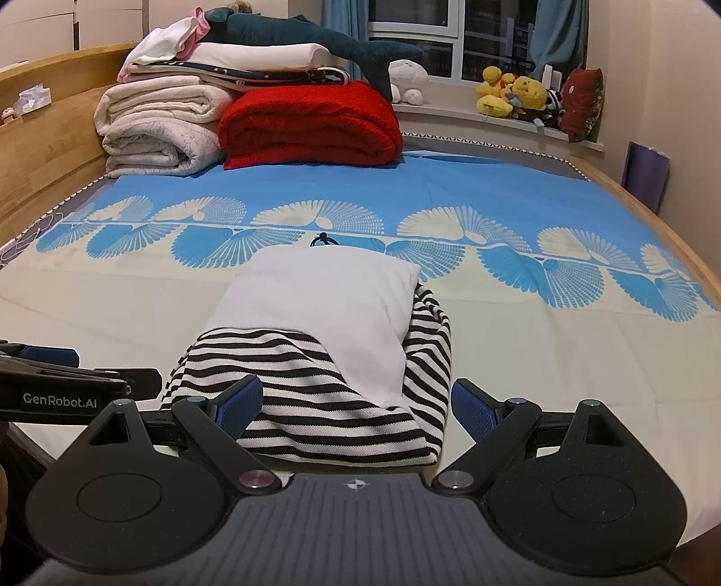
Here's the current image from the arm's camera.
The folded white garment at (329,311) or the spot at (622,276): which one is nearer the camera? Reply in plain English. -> Comparing how far the folded white garment at (329,311) and the spot at (622,276) are from the camera, the nearer is the folded white garment at (329,311).
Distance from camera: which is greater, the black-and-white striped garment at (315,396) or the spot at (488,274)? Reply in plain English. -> Of the black-and-white striped garment at (315,396) and the spot at (488,274), the one farther from the camera is the spot at (488,274).
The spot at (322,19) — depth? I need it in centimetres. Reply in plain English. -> Relative to the camera, the spot at (322,19) sits at a depth of 144.7 cm.
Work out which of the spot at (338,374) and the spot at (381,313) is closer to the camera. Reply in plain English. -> Of the spot at (338,374) and the spot at (381,313), nearest the camera position is the spot at (338,374).
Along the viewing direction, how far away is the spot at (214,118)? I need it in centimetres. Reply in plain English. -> Along the camera's viewing axis, the spot at (214,118) is 92.4 cm out.
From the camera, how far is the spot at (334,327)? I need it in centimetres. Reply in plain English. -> As far as I can tell, the spot at (334,327) is 32.0 cm from the camera.
